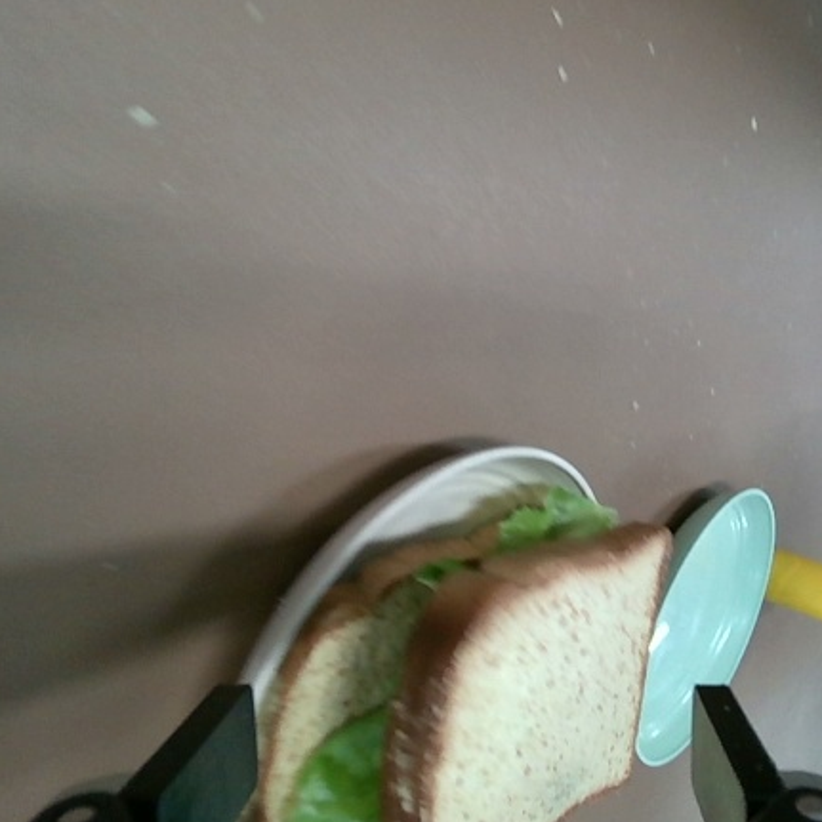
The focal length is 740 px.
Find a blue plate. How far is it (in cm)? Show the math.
Position in the image: (727, 540)
Edge pixels: (676, 755), (735, 497)
Size in pixels = √((735 − 676)² + (755 − 497)²) = 265 px
Actual size ≈ 19.7 cm
Depth = focal length × actual size / size in pixels = 740 × 19.7 / 265 = 55.0 cm
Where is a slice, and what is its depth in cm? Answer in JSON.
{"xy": [513, 718], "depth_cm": 21.1}
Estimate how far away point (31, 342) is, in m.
0.165
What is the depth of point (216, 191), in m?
0.189
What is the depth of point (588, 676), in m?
0.237
